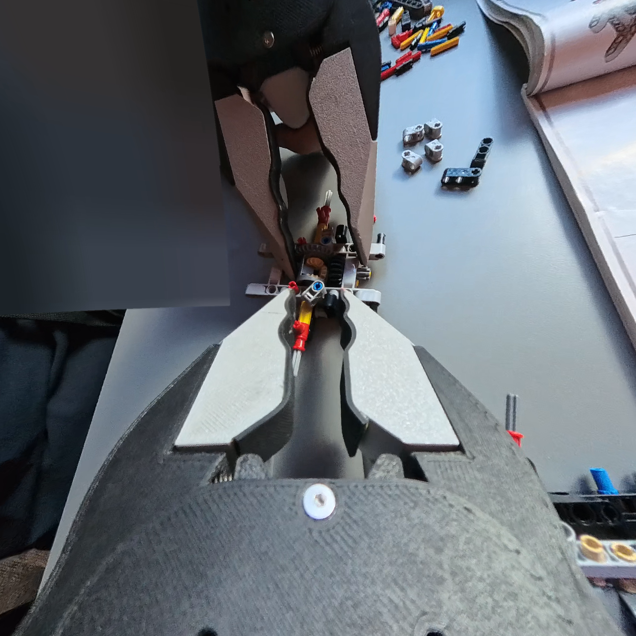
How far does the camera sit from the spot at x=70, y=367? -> 21.5 cm from the camera.
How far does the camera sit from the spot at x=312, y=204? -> 21.7 cm from the camera.
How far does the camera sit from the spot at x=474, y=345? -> 14.1 cm from the camera.
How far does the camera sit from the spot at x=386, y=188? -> 20.0 cm from the camera.
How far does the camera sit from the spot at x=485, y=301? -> 14.8 cm from the camera.
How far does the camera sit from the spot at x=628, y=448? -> 10.9 cm from the camera.
